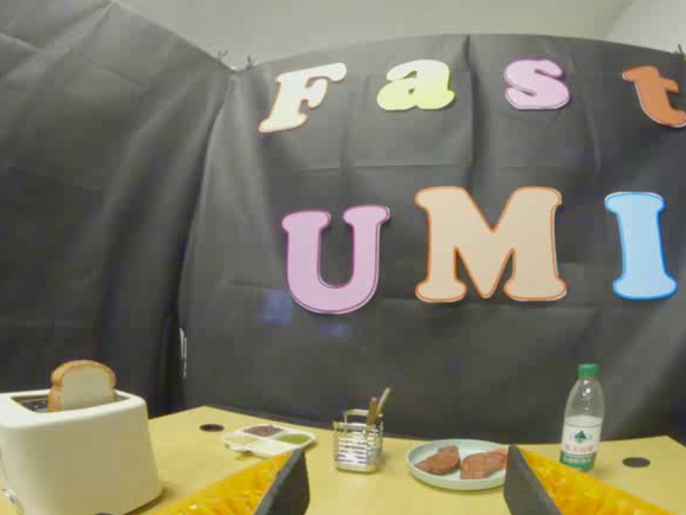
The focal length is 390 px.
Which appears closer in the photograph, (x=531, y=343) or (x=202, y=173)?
(x=531, y=343)

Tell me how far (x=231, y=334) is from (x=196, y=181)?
0.607m

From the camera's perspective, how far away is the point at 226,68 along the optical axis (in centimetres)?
139.4

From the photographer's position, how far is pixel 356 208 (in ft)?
3.532

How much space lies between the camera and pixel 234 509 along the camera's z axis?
87 millimetres

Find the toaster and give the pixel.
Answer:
(68, 456)

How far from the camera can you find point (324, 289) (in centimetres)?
104.9

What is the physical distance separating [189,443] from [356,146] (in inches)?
39.78

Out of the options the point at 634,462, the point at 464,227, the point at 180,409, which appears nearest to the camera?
the point at 634,462

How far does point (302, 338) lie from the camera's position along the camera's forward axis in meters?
1.036

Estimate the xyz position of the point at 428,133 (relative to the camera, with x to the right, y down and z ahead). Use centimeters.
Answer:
(23.5, -42.6, 107.5)

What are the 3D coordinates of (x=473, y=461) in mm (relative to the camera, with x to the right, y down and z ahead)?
(208, 390, 538)

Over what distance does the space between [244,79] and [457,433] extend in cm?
158.9

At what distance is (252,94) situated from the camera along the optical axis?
1.342 meters

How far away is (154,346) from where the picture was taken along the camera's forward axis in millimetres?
1064

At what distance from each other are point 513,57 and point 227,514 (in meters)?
1.445

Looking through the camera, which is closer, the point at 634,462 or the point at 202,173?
the point at 634,462

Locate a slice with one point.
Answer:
(81, 382)

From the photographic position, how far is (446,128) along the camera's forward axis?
41.78 inches
